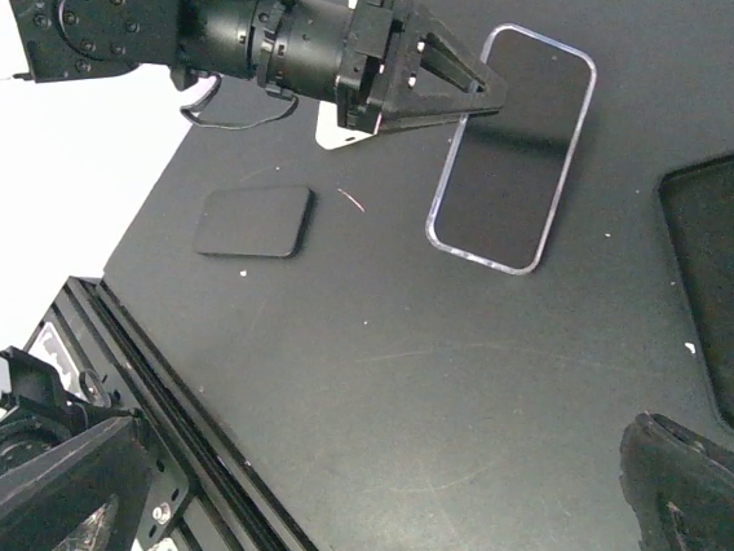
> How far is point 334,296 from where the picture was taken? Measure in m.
0.412
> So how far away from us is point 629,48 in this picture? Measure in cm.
33.9
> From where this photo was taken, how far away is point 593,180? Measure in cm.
32.2
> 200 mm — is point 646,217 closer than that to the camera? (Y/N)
N
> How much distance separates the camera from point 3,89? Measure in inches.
21.7
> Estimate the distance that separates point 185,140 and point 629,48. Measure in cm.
51.1
